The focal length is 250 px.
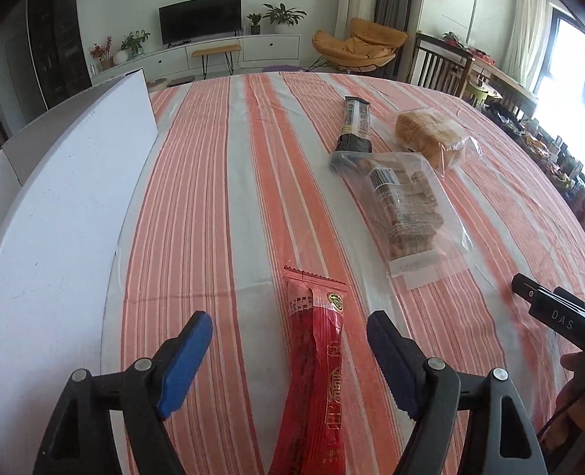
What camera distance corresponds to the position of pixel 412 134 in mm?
235

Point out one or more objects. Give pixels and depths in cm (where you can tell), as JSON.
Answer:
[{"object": "striped tablecloth", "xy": [213, 175], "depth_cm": 22.2}, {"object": "black bar packet", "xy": [354, 125], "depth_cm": 27.2}, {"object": "large white box", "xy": [58, 215]}, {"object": "long red snack packet", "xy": [313, 374], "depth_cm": 10.5}]

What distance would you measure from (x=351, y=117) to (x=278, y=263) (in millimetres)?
231

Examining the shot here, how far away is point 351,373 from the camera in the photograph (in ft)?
0.405

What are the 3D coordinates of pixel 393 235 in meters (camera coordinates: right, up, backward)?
(0.071, 0.002, -0.163)

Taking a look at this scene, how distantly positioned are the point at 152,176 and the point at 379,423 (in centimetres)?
28.6

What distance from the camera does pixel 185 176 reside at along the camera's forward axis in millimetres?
221

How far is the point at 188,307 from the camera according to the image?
0.143 m

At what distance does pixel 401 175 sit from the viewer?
0.187 m

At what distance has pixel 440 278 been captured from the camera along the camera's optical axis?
0.164 meters

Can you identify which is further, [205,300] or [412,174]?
[412,174]

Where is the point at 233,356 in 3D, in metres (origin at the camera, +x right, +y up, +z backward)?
(-0.034, -0.068, -0.127)

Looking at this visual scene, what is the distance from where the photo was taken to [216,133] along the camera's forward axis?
0.274m

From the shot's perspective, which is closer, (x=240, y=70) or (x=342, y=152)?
(x=342, y=152)

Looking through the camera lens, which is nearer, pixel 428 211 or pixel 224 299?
pixel 224 299

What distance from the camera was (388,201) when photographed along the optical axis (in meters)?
0.175

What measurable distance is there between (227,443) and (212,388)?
3.4 centimetres

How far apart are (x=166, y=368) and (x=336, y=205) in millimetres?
175
